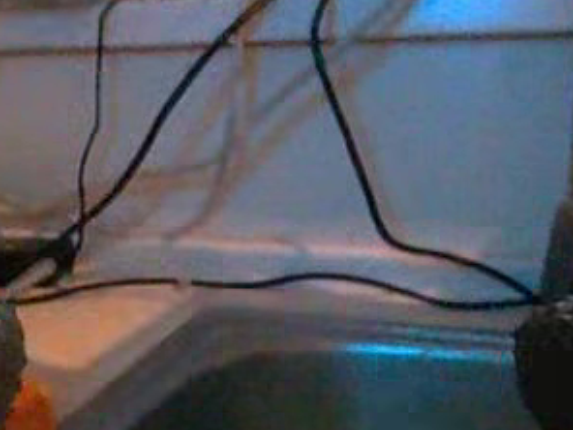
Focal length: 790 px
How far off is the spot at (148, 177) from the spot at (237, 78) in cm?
Somewhere around 11.6 cm.

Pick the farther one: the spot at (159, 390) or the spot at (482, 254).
I think the spot at (482, 254).

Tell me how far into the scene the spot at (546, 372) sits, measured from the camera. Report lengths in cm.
I'd estimate 9.9 cm.

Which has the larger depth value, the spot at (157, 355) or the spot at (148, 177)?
I'd go with the spot at (148, 177).

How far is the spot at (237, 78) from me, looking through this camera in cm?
Estimated at 61.2 cm.

